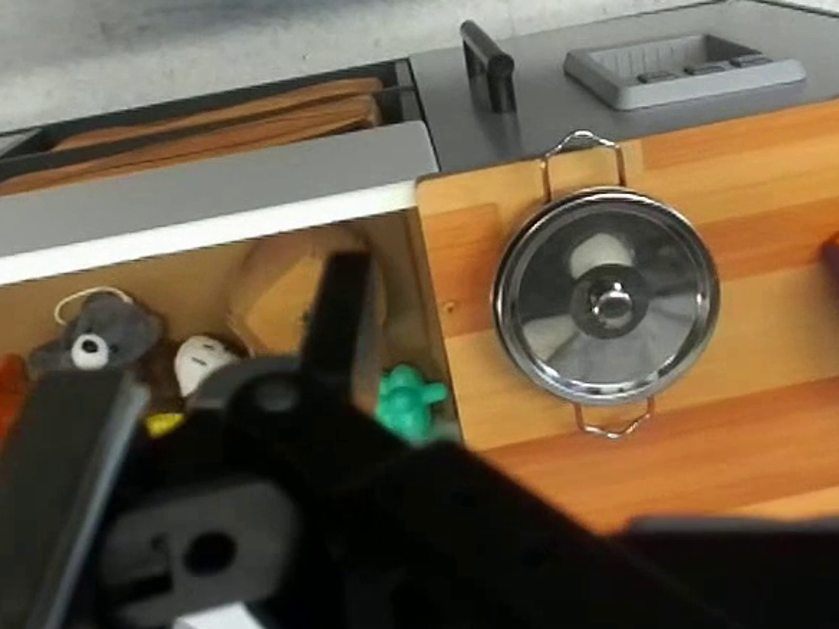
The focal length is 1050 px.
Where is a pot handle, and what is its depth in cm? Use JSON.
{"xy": [589, 428], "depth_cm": 50.9}
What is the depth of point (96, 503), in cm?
9.5
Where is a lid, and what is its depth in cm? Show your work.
Position in the image: (608, 280)
Edge pixels: (507, 248), (705, 347)
Size in pixels = √((705 − 507)² + (347 − 248)²) = 221 px
Actual size ≈ 10.0 cm
Distance from the camera = focal length × actual size ÷ size in pixels = 1050 × 10.0 ÷ 221 = 47.5 cm
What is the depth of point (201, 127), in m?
0.884
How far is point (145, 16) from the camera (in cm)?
102.6
